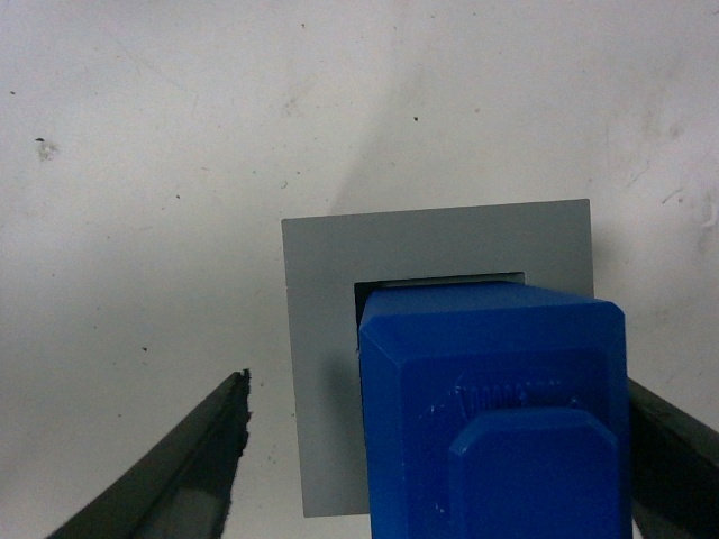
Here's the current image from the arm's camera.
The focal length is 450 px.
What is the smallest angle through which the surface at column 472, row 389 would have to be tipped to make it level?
21°
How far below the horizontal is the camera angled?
88°
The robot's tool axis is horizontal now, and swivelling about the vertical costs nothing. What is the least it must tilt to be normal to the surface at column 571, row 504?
86°
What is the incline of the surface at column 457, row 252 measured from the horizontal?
0°
